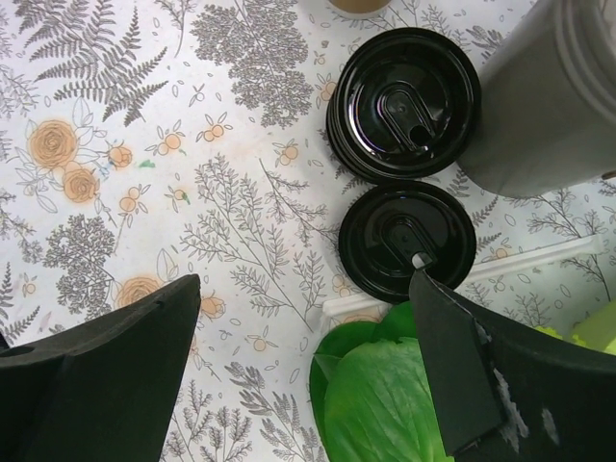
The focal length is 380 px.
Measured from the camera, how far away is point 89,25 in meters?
0.306

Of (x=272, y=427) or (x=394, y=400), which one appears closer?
(x=394, y=400)

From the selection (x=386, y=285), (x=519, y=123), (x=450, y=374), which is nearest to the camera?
(x=450, y=374)

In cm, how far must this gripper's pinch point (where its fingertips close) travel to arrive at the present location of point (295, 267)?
14.1

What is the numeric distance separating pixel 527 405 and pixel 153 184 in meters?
0.289

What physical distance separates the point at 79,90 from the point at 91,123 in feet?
0.097

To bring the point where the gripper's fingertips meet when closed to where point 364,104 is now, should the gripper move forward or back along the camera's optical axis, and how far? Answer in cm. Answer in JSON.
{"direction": "forward", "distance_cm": 9.0}

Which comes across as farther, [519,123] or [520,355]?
[519,123]

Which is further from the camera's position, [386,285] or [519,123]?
[386,285]

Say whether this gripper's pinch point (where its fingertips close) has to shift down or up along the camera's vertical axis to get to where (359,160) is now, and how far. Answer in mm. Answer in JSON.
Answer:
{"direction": "up", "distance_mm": 66}

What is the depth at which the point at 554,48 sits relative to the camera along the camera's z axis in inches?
6.33

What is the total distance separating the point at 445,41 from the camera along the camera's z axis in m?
0.223

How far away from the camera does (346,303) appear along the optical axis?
0.934ft

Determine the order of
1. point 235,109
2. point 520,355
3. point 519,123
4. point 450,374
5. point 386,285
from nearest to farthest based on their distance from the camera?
point 520,355 < point 450,374 < point 519,123 < point 386,285 < point 235,109

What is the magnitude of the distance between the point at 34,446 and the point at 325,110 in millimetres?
274

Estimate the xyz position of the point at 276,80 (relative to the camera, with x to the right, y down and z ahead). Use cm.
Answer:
(-2.5, -12.2, 29.8)

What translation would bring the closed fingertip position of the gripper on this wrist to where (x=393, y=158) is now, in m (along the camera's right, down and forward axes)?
(0.056, -0.068, 0.093)

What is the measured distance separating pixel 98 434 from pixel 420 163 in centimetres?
21.4

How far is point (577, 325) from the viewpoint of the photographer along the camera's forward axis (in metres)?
0.277

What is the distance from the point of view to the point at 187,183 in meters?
0.296

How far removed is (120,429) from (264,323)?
0.203 metres

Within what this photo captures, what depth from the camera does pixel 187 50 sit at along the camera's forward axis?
0.991 ft

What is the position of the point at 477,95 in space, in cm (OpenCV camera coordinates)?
(10.3, -8.5, 22.9)

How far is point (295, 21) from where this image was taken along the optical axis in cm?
30.0

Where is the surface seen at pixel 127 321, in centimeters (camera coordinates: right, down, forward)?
(-4.6, 2.2, 9.5)

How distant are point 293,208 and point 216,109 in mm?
100

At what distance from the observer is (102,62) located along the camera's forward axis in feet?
0.997
